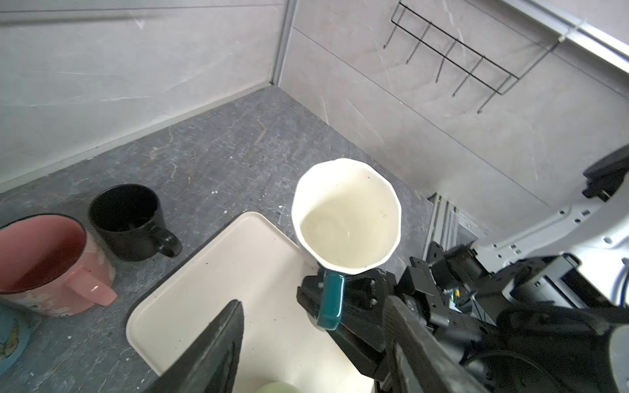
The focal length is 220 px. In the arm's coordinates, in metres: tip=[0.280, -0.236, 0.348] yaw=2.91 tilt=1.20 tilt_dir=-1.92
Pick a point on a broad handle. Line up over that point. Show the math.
Broad handle: at (82, 281)
Spot straight below the gripper: (247, 372)
Gap right in the image: about -0.201 m
Gap up in the image: about 0.066 m
Image right, in the arm's axes = (cos(yaw), sin(yaw)) = (cos(2.91), sin(2.91)) = (-0.973, 0.230)
Image up, in the arm's axes = (-sin(yaw), cos(yaw)) = (-0.230, -0.973)
Move = gap right * image right + gap up * image up = -0.201 * (-0.973, 0.230) + 0.066 * (-0.230, -0.973) = (0.180, -0.110) m
Target = tip + move = (0.280, -0.236) + (0.180, -0.110) = (0.460, -0.346) m
Length of the move = sqrt(0.180^2 + (-0.110)^2) = 0.211 m
Lined up before the move (within 0.02 m)? 0.211 >= 0.02, so no
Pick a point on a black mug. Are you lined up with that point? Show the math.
Black mug: at (125, 213)
Spot straight below the gripper: (247, 372)
Gap right in the image: about -0.240 m
Gap up in the image: about 0.192 m
Image right, in the arm's axes = (cos(yaw), sin(yaw)) = (cos(2.91), sin(2.91)) = (-0.973, 0.230)
Image up, in the arm's axes = (-sin(yaw), cos(yaw)) = (-0.230, -0.973)
Move = gap right * image right + gap up * image up = -0.240 * (-0.973, 0.230) + 0.192 * (-0.230, -0.973) = (0.189, -0.242) m
Target = tip + move = (0.280, -0.236) + (0.189, -0.242) = (0.469, -0.478) m
Length of the move = sqrt(0.189^2 + (-0.242)^2) = 0.307 m
Lined up (within 0.02 m)? 0.307 >= 0.02, so no
